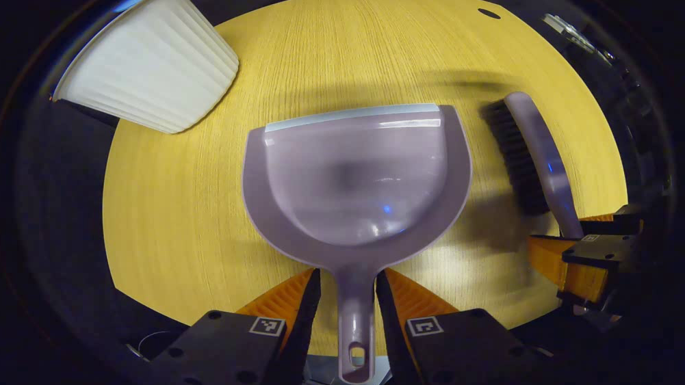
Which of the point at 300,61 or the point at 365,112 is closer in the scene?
the point at 365,112

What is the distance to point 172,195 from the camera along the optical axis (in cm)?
21.4

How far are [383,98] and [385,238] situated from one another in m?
0.140

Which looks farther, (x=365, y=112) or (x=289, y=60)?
(x=289, y=60)

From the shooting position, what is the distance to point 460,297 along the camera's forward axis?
152 mm

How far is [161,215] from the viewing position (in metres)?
0.216

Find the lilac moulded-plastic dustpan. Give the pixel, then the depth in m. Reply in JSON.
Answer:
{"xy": [356, 177], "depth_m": 0.160}

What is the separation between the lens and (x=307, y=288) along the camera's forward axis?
4.39 inches

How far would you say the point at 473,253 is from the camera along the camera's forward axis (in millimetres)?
155

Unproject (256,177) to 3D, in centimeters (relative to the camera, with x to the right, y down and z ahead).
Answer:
(-6.6, -1.3, 15.7)

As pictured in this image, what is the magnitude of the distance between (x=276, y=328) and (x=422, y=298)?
0.073 metres

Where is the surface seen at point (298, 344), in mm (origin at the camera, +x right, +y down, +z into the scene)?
(-19, 71, 67)

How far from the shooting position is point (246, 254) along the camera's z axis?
188 millimetres

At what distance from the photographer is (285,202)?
16.4 cm

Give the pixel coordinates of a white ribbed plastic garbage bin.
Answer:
(148, 74)

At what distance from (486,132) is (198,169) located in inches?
12.01

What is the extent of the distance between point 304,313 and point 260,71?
0.278m

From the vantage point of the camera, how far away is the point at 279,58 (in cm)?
21.1
